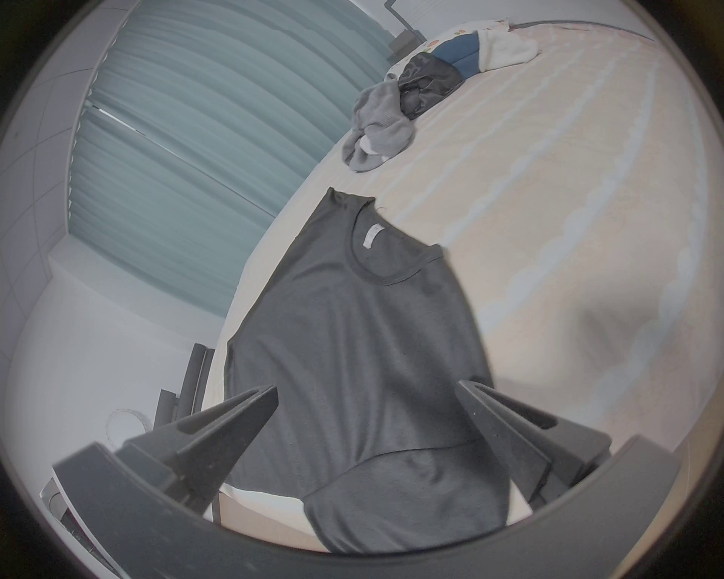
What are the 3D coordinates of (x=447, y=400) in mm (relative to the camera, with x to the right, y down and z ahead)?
(49, 63, 96)

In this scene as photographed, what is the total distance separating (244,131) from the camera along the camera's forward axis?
1.040 metres

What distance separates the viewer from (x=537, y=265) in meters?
0.095

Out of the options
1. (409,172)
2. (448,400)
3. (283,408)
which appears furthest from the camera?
(409,172)

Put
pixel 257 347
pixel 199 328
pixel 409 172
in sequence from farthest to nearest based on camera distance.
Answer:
pixel 199 328
pixel 257 347
pixel 409 172

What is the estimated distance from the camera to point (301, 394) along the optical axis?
0.646 ft

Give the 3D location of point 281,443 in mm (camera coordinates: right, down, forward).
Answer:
(-95, 183, 185)

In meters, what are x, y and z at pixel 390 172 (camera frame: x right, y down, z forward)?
(0.048, -0.193, 0.289)

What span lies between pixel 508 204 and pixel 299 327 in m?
0.271

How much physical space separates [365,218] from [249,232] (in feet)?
5.753

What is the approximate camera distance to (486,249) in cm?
12.7

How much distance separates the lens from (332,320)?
8.39 inches

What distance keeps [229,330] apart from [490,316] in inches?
36.43

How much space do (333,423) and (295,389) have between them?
0.079m

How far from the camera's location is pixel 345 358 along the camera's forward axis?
173mm

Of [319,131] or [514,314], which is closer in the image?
[514,314]

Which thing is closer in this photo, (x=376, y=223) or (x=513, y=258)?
(x=513, y=258)

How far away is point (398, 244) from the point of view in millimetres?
187

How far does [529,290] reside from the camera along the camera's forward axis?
9.5 cm

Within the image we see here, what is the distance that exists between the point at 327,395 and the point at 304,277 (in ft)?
0.657

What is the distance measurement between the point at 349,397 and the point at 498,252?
0.524 ft

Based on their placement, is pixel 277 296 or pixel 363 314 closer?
pixel 363 314

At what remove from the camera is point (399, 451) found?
0.329 feet
